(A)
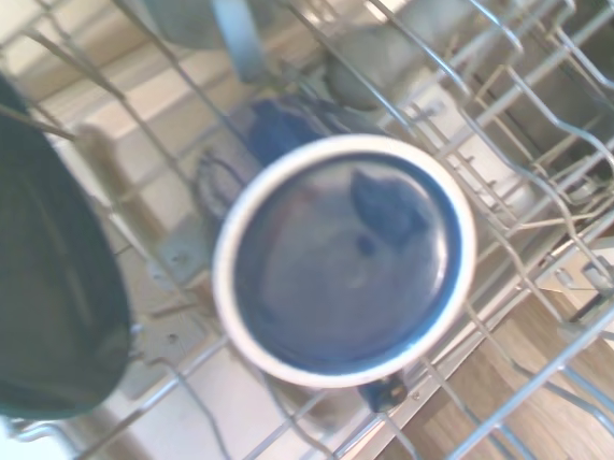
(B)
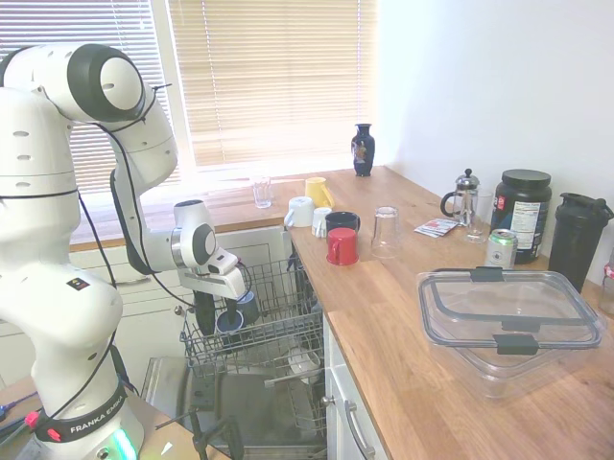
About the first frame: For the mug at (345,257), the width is eight centimetres.
